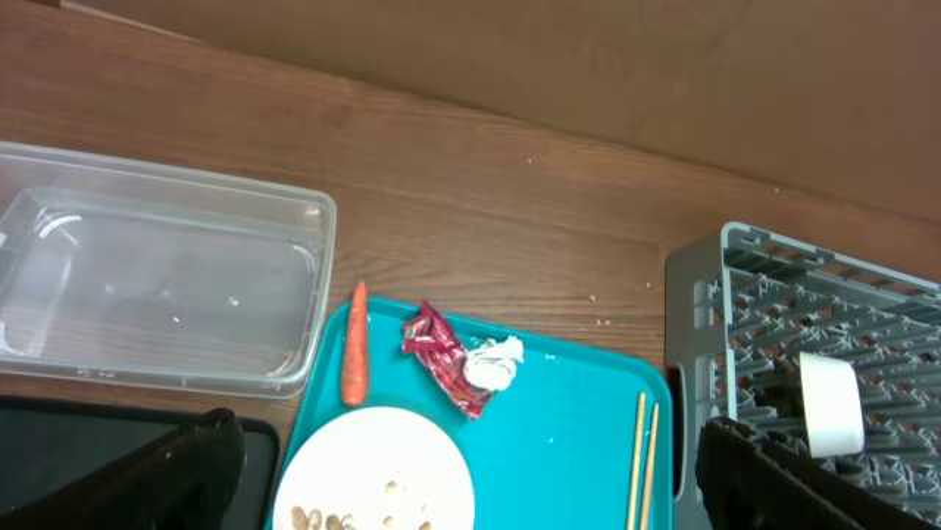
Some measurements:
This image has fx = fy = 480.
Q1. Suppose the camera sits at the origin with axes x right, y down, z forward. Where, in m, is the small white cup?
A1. [0.393, 0.120, 0.521]

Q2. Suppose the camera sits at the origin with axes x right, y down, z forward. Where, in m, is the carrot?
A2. [-0.118, 0.111, 0.480]

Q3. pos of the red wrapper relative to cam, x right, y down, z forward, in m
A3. [-0.045, 0.078, 0.509]

